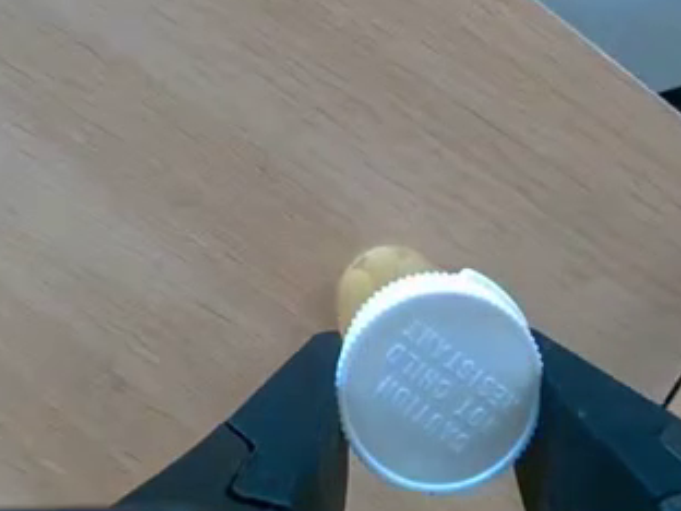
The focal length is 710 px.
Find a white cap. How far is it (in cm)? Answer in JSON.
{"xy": [441, 354], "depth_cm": 8.4}
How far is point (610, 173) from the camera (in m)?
0.15
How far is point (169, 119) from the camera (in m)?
0.14
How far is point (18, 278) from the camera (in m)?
0.14
